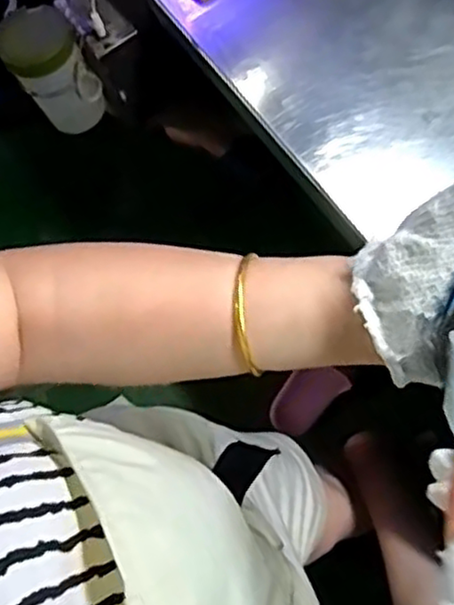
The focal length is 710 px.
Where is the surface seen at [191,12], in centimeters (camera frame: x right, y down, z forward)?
(-3.3, -26.8, 63.6)

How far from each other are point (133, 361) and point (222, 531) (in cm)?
10.6

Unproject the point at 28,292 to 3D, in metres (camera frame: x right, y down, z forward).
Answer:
(-0.095, -0.005, 0.338)

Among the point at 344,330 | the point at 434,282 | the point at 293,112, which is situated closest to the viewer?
the point at 434,282

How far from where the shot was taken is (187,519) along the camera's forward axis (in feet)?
0.891

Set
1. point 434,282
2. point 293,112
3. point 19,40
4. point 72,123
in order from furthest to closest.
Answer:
1. point 72,123
2. point 19,40
3. point 293,112
4. point 434,282

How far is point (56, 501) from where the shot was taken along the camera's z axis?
237 mm

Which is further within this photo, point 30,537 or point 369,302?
point 369,302

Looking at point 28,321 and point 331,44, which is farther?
point 331,44

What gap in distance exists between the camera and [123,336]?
35.1 cm

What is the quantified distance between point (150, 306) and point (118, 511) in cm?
11.8

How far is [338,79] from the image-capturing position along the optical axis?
23.55 inches

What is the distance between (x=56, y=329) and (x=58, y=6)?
49.5 centimetres

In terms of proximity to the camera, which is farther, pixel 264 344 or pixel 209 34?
pixel 209 34

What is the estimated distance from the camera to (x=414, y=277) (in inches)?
11.77

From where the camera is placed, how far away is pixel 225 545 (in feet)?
0.946

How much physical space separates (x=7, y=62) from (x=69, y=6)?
8.7 cm

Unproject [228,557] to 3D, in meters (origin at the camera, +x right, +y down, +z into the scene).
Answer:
(0.001, 0.101, 0.288)

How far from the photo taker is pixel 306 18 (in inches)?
24.27

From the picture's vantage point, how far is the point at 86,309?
1.122 ft

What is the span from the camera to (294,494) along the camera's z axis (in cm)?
70.0

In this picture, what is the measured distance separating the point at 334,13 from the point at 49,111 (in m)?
0.325

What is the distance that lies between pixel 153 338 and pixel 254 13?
394 mm
